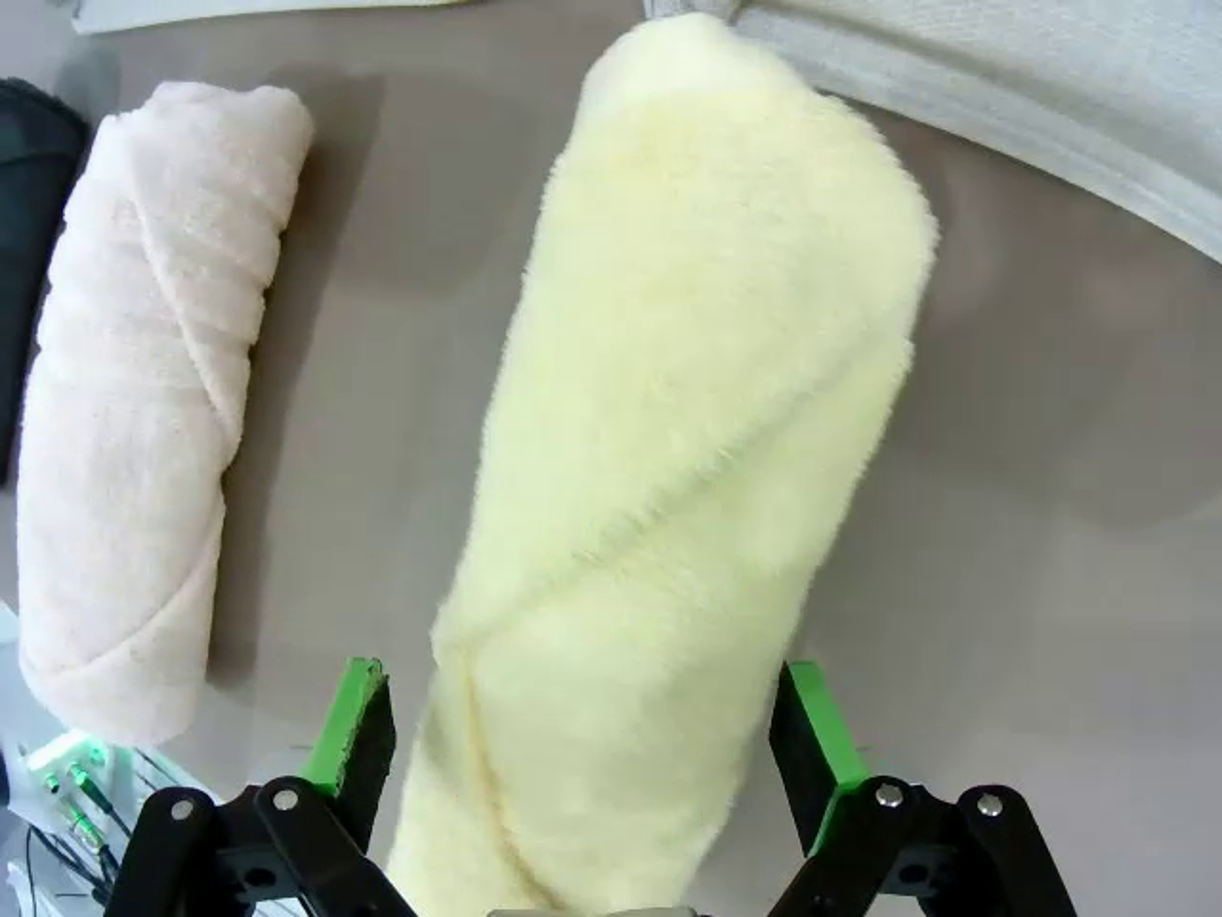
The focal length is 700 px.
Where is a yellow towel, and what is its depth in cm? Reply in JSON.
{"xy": [667, 478], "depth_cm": 10.0}
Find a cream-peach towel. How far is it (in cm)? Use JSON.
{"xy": [144, 423], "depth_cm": 16.4}
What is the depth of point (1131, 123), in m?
0.123
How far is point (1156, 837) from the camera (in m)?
0.156
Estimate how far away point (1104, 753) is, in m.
0.159
